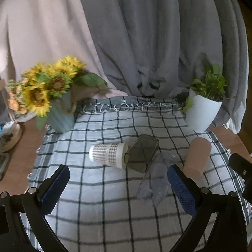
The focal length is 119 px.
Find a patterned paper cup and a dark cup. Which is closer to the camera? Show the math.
Patterned paper cup: pixel (108, 156), depth ≈ 28.7 cm
Dark cup: pixel (142, 153), depth ≈ 33.3 cm
Compare the depths: 28.7 < 33.3
Answer: patterned paper cup
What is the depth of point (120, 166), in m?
0.285
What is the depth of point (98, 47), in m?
0.411
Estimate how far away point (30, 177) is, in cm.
28.9
